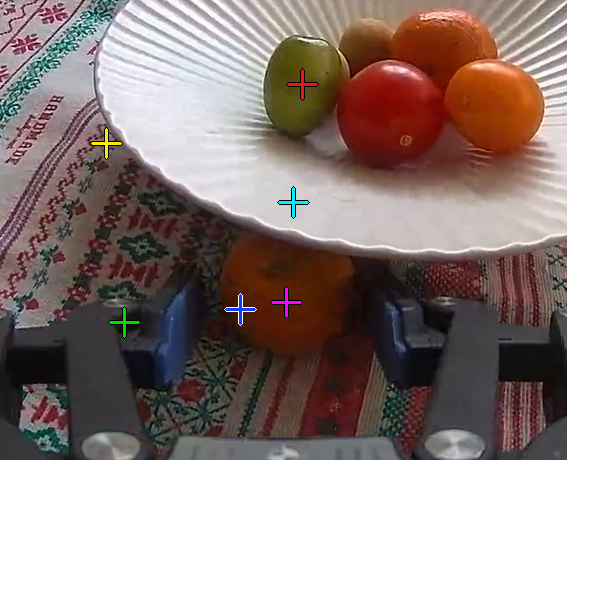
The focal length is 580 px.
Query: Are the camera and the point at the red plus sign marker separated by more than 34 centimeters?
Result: no
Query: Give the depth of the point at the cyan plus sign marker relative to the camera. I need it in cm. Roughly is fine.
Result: Estimated at 16 centimeters.
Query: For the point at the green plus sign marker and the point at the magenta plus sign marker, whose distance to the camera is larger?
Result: The point at the magenta plus sign marker, by depth.
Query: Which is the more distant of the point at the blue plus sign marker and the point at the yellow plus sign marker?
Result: The point at the yellow plus sign marker is the farther one.
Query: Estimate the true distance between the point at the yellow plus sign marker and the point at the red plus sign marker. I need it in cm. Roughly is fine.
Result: Looks like 8 centimeters.
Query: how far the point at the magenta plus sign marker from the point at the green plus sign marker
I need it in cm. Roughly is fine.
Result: Estimated: 6 centimeters.
